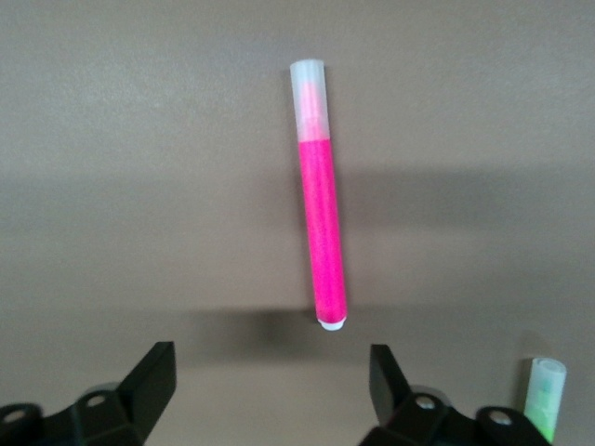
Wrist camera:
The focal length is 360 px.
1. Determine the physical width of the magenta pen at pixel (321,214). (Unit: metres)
My estimate is 0.016 metres.
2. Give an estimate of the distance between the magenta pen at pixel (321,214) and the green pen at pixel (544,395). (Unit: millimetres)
Estimated: 162 millimetres.
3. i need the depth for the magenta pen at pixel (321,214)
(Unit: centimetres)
17.4 centimetres.
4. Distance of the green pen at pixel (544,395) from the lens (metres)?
About 0.197 metres.
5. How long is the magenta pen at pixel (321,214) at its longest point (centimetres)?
close to 13.3 centimetres
